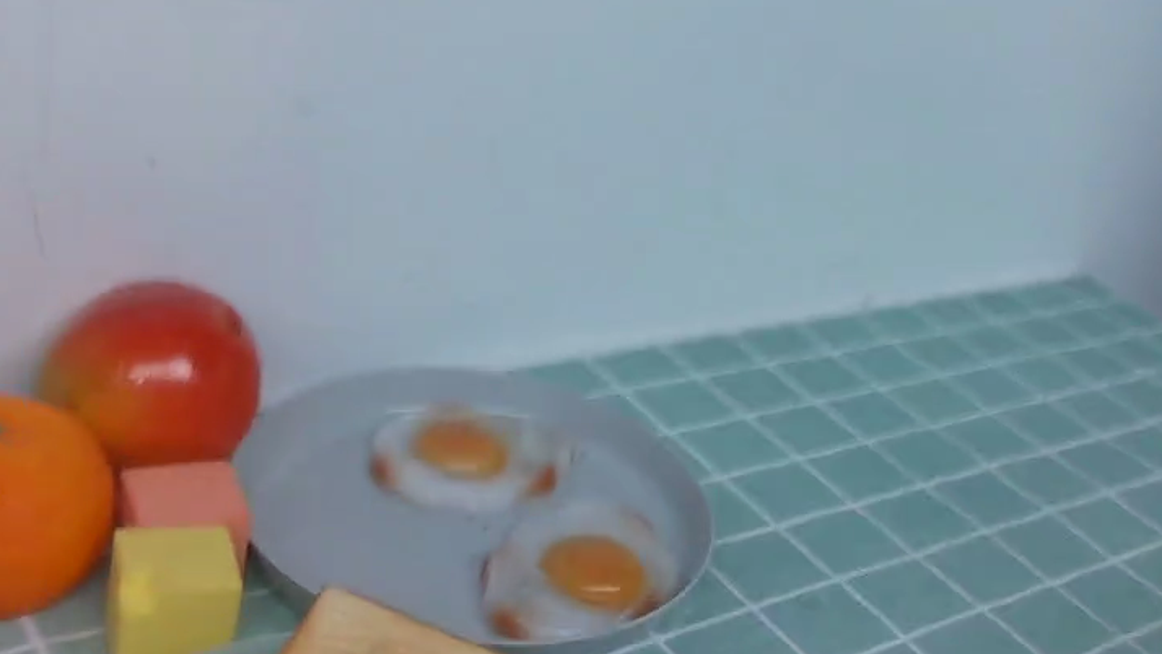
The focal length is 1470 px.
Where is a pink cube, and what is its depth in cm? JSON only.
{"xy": [171, 493], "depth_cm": 49.8}
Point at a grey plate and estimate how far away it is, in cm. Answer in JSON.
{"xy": [381, 547], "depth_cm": 54.6}
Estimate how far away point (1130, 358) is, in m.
0.907
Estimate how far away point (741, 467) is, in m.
0.674
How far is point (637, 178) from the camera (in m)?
0.707
